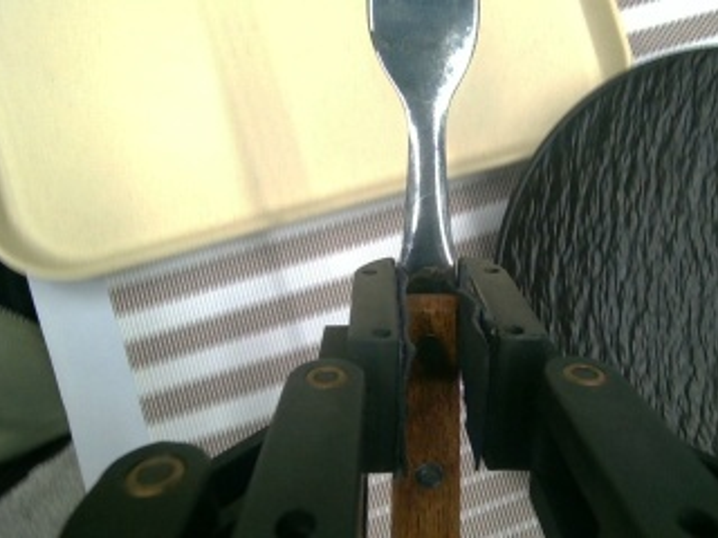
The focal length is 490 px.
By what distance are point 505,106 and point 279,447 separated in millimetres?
189

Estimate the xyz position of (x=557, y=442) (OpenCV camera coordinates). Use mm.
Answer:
(27, 24, 65)

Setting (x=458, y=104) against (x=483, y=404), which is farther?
(x=458, y=104)

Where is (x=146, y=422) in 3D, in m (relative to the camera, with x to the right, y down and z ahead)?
(-0.084, 0.061, 0.197)

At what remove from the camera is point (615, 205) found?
19.4 cm

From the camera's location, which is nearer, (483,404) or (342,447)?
(342,447)

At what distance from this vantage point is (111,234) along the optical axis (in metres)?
0.200

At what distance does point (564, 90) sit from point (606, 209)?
2.24 inches

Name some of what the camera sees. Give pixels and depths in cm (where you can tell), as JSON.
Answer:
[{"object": "beige tray", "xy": [189, 124], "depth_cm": 20.3}, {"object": "fork", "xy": [425, 124]}]

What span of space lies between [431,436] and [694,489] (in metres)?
0.047

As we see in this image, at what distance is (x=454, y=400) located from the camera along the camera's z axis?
9.1 cm

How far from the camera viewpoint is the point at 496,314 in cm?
8.1

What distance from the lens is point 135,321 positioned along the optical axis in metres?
0.199

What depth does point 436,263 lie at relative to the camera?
9.9cm

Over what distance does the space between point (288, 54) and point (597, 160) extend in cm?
13.5

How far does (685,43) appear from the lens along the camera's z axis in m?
0.212

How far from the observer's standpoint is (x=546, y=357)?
0.075 metres

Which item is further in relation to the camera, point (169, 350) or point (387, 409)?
point (169, 350)
